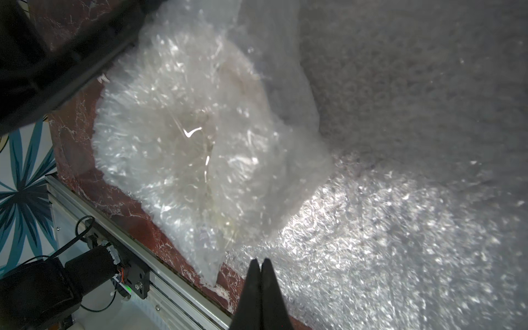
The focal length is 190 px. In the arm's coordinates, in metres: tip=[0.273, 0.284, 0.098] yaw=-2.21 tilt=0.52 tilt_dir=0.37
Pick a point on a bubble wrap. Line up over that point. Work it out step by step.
Bubble wrap: pixel (402, 250)
Going straight down, the gripper lands at: (301, 205)
Error right in the image ≈ 0.079 m
Error up in the image ≈ -0.019 m
Image right, in the arm's axes = (cos(yaw), sin(yaw)) = (cos(-2.21), sin(-2.21)) = (-0.597, -0.803)
Image up, in the arm's axes = (-sin(yaw), cos(yaw)) = (0.803, -0.597)
Move = error right * image right + error up * image up = 0.079 * (-0.597, -0.803) + (-0.019) * (0.803, -0.597) = (-0.062, -0.052) m
Goal = tip + move = (0.273, 0.284) + (-0.062, -0.052) = (0.211, 0.232) m
Length of the move = sqrt((-0.062)^2 + (-0.052)^2) = 0.081 m
Lined up to begin with (within 0.02 m)? 0.081 >= 0.02, so no
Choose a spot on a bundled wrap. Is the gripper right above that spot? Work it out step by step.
Bundled wrap: pixel (235, 95)
Going straight down, the gripper lands at: (301, 205)
Error right in the image ≈ -0.004 m
Error up in the image ≈ 0.078 m
Image right, in the arm's axes = (cos(yaw), sin(yaw)) = (cos(-2.21), sin(-2.21)) = (-0.597, -0.803)
Image up, in the arm's axes = (-sin(yaw), cos(yaw)) = (0.803, -0.597)
Move = error right * image right + error up * image up = -0.004 * (-0.597, -0.803) + 0.078 * (0.803, -0.597) = (0.065, -0.043) m
Goal = tip + move = (0.273, 0.284) + (0.065, -0.043) = (0.338, 0.241) m
Length of the move = sqrt(0.065^2 + (-0.043)^2) = 0.078 m
Lined up (within 0.02 m)? 0.078 >= 0.02, so no
